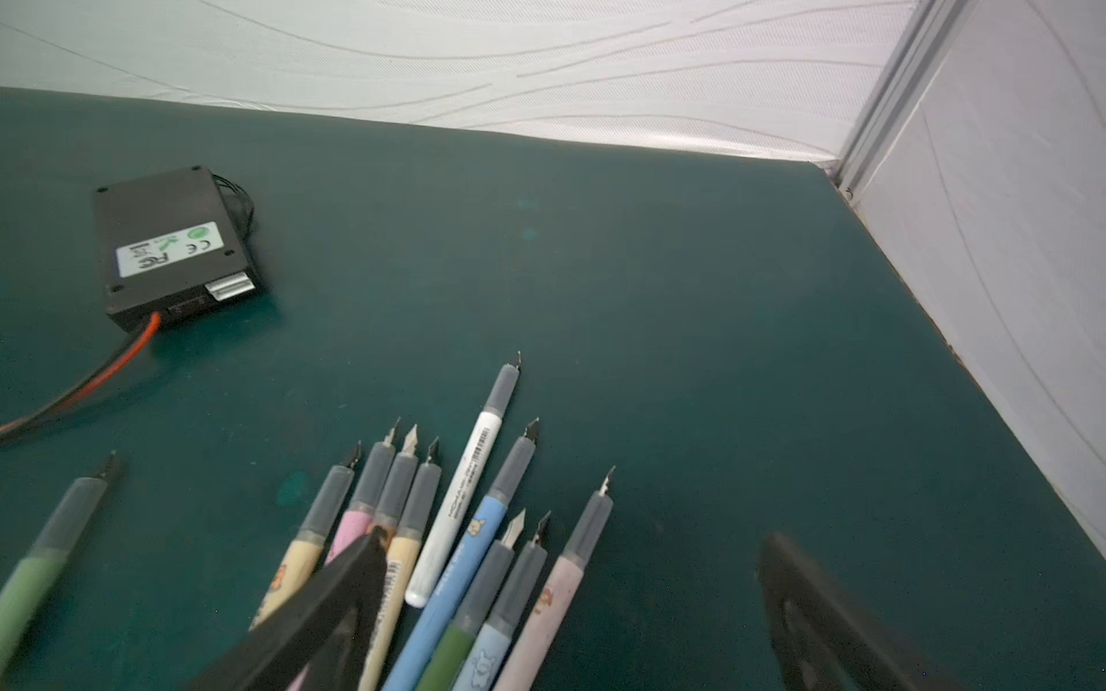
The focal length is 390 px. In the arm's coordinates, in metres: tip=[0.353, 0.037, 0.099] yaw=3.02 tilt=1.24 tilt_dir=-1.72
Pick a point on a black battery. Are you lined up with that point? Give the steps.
Black battery: pixel (174, 255)
Going straight down, the gripper lands at: (556, 619)
Gap right in the image ≈ -0.236 m
Gap up in the image ≈ 0.169 m
Image right, in the arm's axes = (cos(yaw), sin(yaw)) = (cos(3.02), sin(3.02)) = (-0.993, 0.121)
Image up, in the arm's axes = (-sin(yaw), cos(yaw)) = (-0.121, -0.993)
Move = gap right × image right + gap up × image up = -0.236 × (-0.993, 0.121) + 0.169 × (-0.121, -0.993) = (0.214, -0.196) m
Target = tip + move = (0.353, 0.037) + (0.214, -0.196) = (0.567, -0.159) m
Length of the move = √(0.214² + (-0.196)²) = 0.290 m
Lined up (within 0.02 m)? 0.290 ≥ 0.02, so no
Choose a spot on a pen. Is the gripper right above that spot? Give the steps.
Pen: pixel (470, 466)
Going straight down, the gripper lands at: (556, 619)
Gap right in the image ≈ -0.042 m
Gap up in the image ≈ 0.055 m
Image right, in the arm's axes = (cos(yaw), sin(yaw)) = (cos(3.02), sin(3.02)) = (-0.993, 0.121)
Image up, in the arm's axes = (-sin(yaw), cos(yaw)) = (-0.121, -0.993)
Move = gap right × image right + gap up × image up = -0.042 × (-0.993, 0.121) + 0.055 × (-0.121, -0.993) = (0.035, -0.060) m
Target = tip + move = (0.353, 0.037) + (0.035, -0.060) = (0.388, -0.023) m
Length of the move = √(0.035² + (-0.060)²) = 0.069 m
Lined up (within 0.02 m)? 0.069 ≥ 0.02, so no
